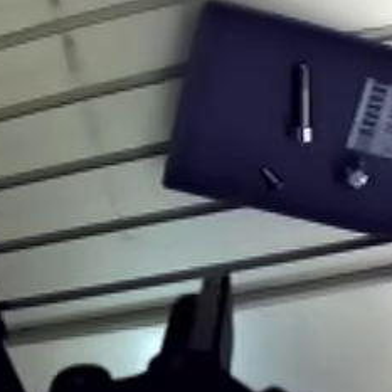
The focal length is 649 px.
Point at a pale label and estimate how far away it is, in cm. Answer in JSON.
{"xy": [385, 115], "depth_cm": 43.3}
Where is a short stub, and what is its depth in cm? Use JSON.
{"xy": [271, 177], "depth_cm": 44.1}
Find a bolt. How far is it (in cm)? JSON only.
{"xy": [303, 104], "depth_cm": 41.9}
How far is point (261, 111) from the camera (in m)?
0.430
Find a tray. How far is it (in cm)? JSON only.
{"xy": [223, 94], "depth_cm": 42.5}
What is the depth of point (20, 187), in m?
0.450
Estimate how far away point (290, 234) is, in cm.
47.2
